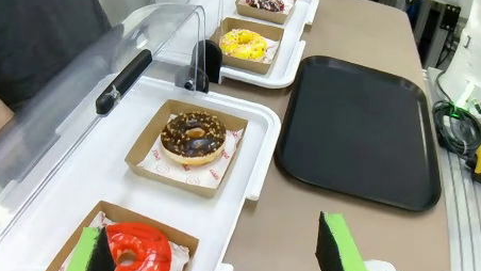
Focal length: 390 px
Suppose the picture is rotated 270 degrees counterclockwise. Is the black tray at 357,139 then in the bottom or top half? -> bottom
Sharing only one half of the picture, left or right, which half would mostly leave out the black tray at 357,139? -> left
